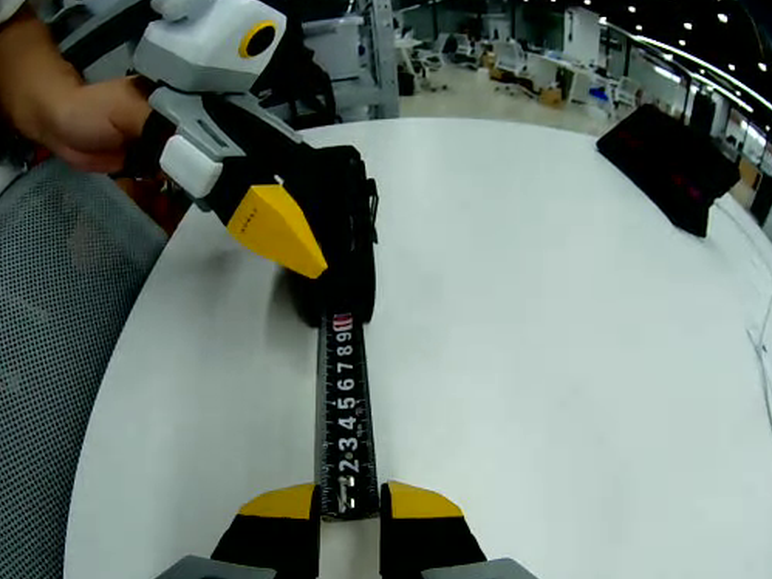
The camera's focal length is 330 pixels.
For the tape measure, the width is 2.2 cm.
